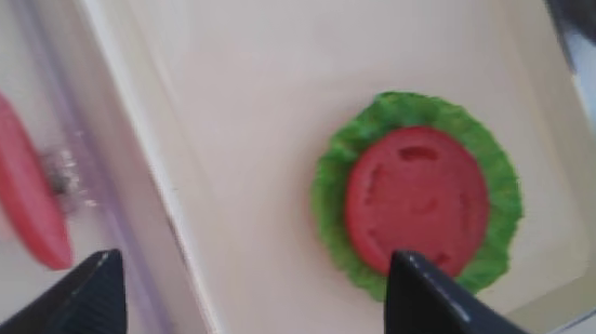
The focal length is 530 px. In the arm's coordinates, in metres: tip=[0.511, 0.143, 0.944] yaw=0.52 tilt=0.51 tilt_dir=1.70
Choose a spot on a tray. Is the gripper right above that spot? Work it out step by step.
Tray: at (250, 32)
Where the gripper would land: (189, 231)
Error right in the picture ≈ 0.033 m
Error up in the picture ≈ 0.108 m
Picture right, in the arm's axes = (cos(yaw), sin(yaw)) = (cos(0.52), sin(0.52)) = (0.868, 0.497)
Picture up, in the arm's axes = (-sin(yaw), cos(yaw)) = (-0.497, 0.868)
Move = error right × picture right + error up × picture up = 0.033 × (0.868, 0.497) + 0.108 × (-0.497, 0.868) = (-0.025, 0.110) m
New position = tip + move = (0.511, 0.143) + (-0.025, 0.110) = (0.486, 0.253) m
Distance to move = √((-0.025)² + 0.110²) = 0.113 m
Lined up (within 0.02 m)? 0.113 ≥ 0.02, so no
